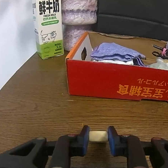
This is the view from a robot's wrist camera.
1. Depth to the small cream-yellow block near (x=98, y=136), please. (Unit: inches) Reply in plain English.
Looks like 5.4 inches.
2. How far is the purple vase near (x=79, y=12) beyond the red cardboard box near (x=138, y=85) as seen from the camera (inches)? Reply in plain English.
Looks like 5.9 inches.
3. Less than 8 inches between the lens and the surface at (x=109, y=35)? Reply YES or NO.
NO
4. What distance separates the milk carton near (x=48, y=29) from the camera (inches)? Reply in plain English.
About 14.7 inches.
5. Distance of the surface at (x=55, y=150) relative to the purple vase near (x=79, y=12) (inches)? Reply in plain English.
About 15.0 inches apart.
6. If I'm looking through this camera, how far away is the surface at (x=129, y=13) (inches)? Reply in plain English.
Around 14.5 inches.
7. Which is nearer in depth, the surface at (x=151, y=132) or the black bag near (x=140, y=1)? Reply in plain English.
Going with the surface at (x=151, y=132).
